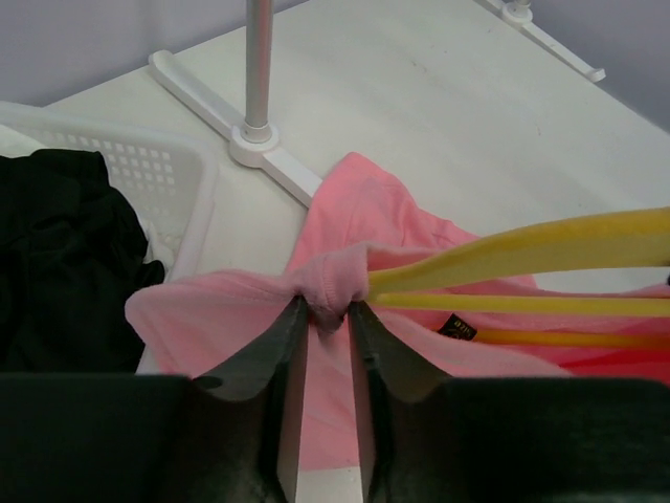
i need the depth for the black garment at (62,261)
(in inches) 10.5 in.
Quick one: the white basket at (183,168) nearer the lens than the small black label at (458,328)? No.
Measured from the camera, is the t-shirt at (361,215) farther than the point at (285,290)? Yes.
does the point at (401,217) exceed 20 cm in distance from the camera Yes.
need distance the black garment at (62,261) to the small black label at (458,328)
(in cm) 25.2 cm.
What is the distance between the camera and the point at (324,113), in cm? 53.7 cm.
